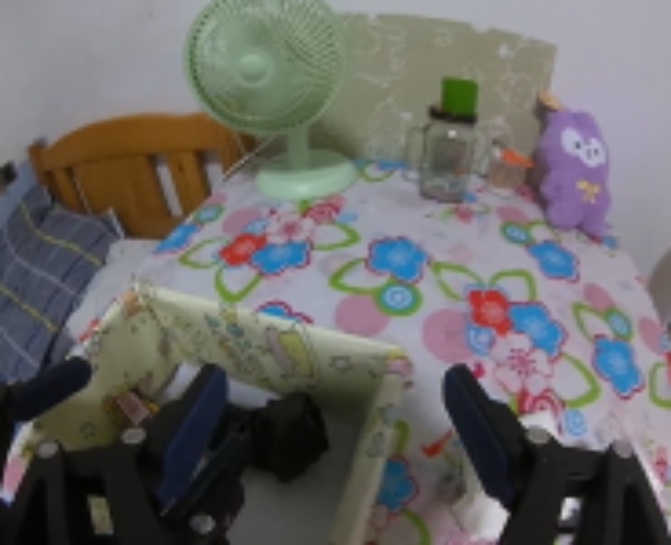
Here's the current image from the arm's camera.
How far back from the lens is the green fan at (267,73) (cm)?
32.6 centimetres
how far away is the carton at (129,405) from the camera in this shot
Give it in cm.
17.7 centimetres
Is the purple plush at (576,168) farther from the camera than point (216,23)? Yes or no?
yes
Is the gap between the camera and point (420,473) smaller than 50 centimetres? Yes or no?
yes
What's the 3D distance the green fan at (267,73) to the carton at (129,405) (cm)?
36.1 centimetres
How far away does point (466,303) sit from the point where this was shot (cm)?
32.0 centimetres
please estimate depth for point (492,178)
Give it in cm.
49.6 centimetres
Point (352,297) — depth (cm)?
33.2 centimetres
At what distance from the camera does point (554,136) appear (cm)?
40.8 centimetres
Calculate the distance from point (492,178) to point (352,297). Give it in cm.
35.1 centimetres
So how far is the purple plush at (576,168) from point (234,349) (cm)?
52.0 centimetres
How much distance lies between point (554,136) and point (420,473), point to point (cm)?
51.1 centimetres
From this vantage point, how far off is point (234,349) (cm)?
20.6 centimetres
